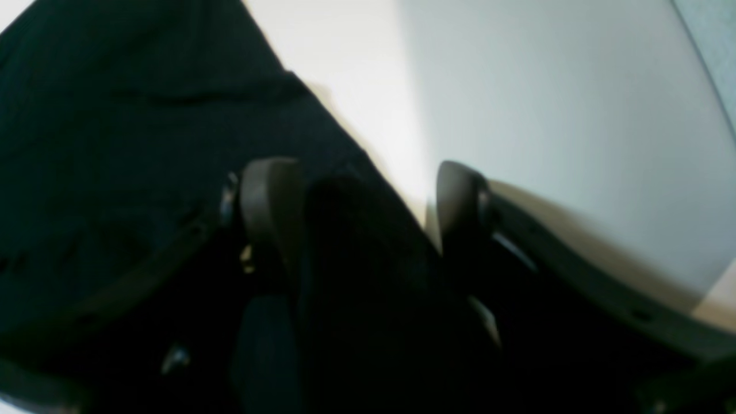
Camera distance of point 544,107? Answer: 140 mm.
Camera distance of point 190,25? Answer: 168 mm.
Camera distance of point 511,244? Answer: 72 mm.
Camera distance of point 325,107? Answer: 147 mm.
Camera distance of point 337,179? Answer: 118 mm.
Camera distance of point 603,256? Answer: 121 mm.
